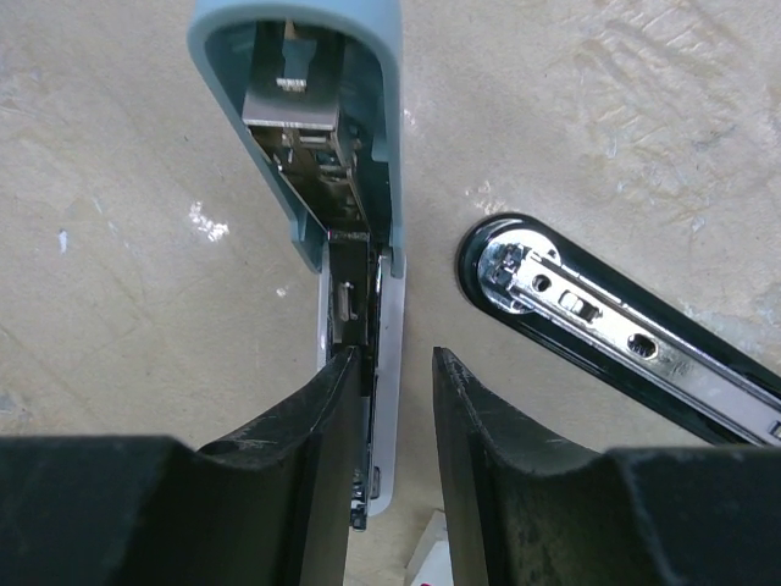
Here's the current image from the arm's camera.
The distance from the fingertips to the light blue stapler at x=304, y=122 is 93 millimetres.
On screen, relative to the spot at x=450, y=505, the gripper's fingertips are higher.
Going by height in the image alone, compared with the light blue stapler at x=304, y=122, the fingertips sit lower.
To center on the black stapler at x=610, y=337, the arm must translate right.
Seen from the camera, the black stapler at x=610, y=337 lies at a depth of 145 millimetres.
